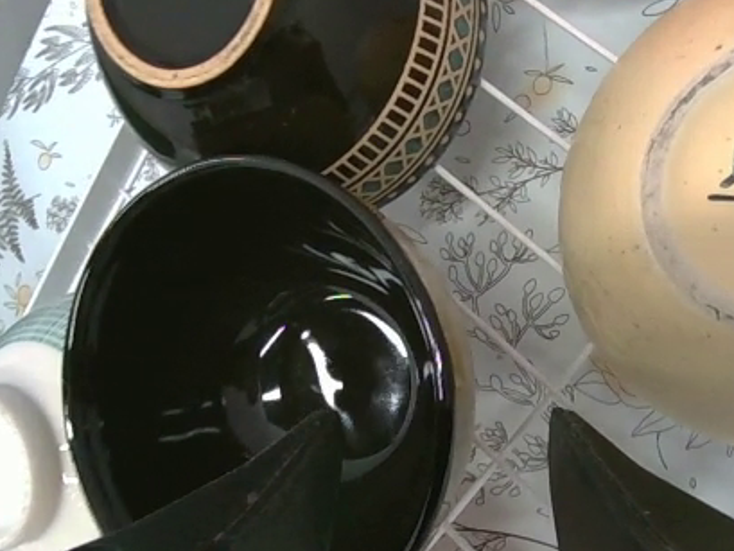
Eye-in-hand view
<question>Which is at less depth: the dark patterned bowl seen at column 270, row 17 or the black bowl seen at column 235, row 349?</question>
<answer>the dark patterned bowl</answer>
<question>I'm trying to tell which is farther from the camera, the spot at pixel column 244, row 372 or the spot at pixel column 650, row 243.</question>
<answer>the spot at pixel column 244, row 372</answer>
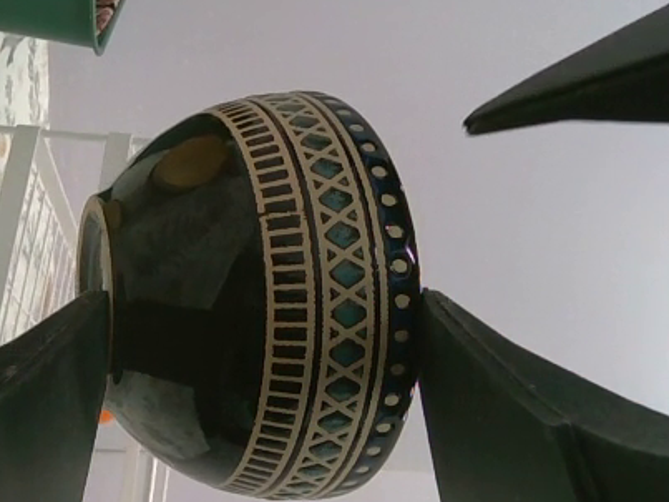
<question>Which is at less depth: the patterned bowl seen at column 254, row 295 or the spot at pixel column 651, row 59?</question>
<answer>the patterned bowl seen at column 254, row 295</answer>
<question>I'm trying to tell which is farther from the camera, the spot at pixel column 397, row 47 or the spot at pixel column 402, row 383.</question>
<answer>the spot at pixel column 397, row 47</answer>
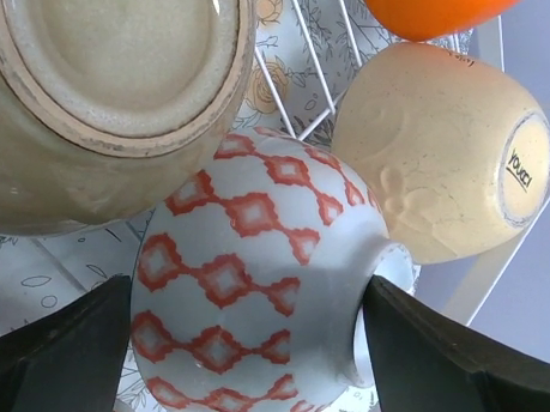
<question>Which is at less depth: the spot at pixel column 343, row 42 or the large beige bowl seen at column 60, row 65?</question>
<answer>the large beige bowl seen at column 60, row 65</answer>
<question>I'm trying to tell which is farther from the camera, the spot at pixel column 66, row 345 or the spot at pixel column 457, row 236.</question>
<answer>the spot at pixel column 457, row 236</answer>
